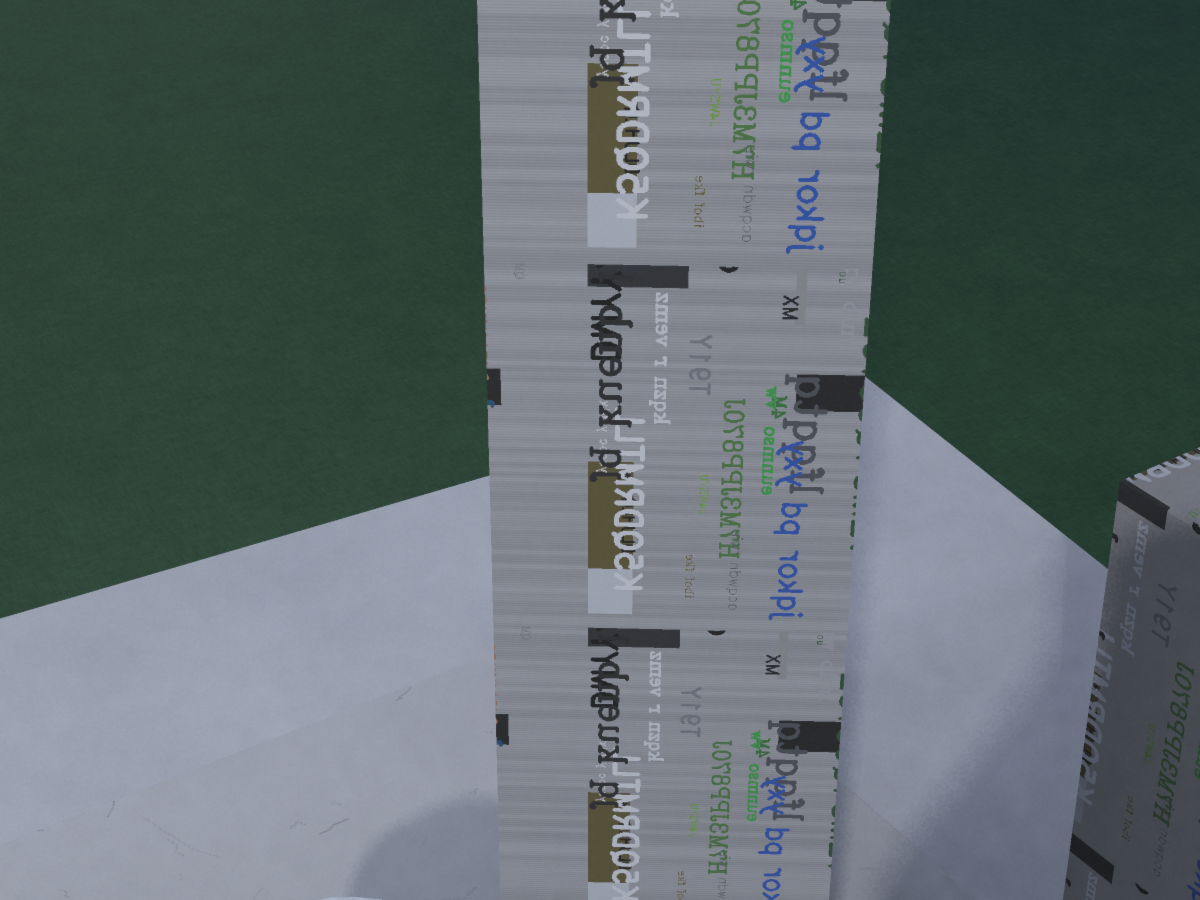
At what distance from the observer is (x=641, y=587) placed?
0.35 m

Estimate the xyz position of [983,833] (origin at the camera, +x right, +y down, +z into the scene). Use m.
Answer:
(0.095, 0.095, 0.612)

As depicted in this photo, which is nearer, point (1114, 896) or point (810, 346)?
point (810, 346)

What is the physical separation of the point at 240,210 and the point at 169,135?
0.21m

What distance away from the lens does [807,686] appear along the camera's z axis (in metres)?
0.35

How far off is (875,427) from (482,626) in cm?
15.8

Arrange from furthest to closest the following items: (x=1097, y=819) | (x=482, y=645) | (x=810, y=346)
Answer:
(x=482, y=645) > (x=1097, y=819) > (x=810, y=346)

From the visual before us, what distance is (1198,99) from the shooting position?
2.86m

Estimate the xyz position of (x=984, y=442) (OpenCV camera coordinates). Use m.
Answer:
(0.346, -0.007, 2.229)

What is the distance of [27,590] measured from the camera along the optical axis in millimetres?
2033

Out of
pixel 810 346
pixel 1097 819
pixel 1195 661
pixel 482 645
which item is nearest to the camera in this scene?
pixel 810 346

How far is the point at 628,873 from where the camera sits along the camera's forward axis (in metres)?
0.37

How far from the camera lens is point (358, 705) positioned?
65.2 cm

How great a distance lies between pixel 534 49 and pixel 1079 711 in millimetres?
392

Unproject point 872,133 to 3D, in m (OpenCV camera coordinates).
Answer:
(0.034, -0.039, 0.308)

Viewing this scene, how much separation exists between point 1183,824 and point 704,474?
17.6cm

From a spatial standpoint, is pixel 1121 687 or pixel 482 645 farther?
pixel 482 645

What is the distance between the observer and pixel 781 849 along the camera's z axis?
1.215 feet

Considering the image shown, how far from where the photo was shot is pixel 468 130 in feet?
9.14

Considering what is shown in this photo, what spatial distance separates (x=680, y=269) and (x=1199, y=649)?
0.17 metres

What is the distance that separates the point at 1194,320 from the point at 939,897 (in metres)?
1.91

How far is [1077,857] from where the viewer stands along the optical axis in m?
0.50
